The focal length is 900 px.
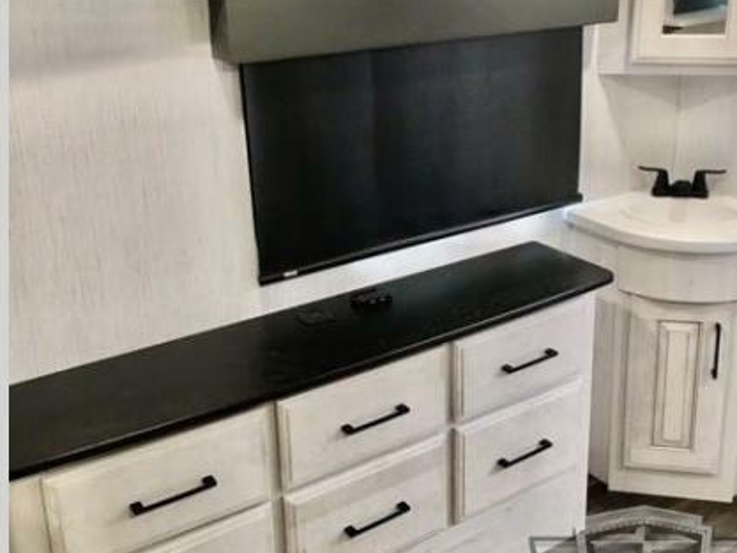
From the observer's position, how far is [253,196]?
2.13 metres

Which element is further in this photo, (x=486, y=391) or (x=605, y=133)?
(x=605, y=133)

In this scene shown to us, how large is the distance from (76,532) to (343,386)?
61cm

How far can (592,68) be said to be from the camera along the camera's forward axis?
8.59 feet

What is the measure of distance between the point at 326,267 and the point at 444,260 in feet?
1.39

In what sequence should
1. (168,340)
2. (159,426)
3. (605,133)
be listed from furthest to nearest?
(605,133)
(168,340)
(159,426)

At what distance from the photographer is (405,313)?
227 cm

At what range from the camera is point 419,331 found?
2164 millimetres

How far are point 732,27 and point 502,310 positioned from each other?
106 cm

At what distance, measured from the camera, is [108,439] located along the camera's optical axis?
178cm

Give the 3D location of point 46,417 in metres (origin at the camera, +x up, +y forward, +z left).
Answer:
(-0.28, 1.87, 0.64)

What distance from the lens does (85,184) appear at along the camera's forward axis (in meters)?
1.94

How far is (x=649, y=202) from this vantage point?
109 inches

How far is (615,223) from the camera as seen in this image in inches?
102

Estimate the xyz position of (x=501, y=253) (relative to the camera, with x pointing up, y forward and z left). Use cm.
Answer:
(7, 263, -39)

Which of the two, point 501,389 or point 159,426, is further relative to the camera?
point 501,389

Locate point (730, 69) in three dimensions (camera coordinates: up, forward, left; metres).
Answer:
(0.59, 2.52, -1.04)

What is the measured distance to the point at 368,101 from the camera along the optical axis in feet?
7.28

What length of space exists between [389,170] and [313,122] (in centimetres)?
26

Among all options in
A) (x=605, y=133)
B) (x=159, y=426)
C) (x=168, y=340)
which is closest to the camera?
(x=159, y=426)

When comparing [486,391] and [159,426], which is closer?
[159,426]

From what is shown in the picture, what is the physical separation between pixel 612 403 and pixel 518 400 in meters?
0.53

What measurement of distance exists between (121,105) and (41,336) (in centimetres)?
53
